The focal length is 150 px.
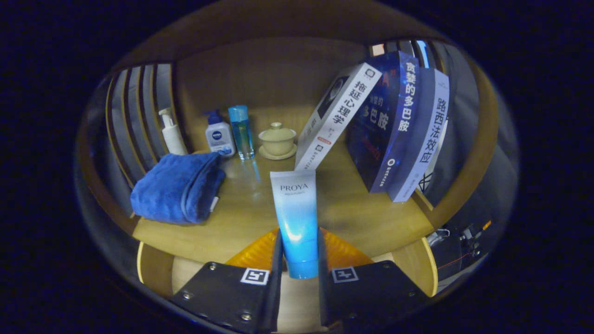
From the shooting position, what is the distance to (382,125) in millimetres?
189

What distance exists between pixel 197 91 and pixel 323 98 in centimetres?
32.4

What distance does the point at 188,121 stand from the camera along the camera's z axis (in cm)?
31.4

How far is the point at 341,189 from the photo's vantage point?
0.814 ft

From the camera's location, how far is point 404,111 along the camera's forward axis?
146 mm

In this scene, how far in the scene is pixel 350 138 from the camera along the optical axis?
0.340m

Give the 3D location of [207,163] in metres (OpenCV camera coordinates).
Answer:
(-0.164, -0.019, 0.230)

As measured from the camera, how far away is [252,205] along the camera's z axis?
0.725ft

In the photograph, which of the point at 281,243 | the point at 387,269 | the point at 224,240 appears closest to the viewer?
the point at 387,269

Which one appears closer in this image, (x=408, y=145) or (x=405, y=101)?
(x=405, y=101)

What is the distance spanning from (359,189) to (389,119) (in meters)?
0.140

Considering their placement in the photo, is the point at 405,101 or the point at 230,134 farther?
the point at 230,134

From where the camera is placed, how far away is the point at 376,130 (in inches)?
8.32

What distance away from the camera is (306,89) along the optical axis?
31.5cm

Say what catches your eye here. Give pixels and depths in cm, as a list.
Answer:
- wooden desk (352, 208): 21.2 cm
- tube (295, 218): 11.9 cm

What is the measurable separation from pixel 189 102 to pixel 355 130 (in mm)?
430

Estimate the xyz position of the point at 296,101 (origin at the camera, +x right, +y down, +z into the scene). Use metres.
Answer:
(-0.011, -0.200, 0.334)
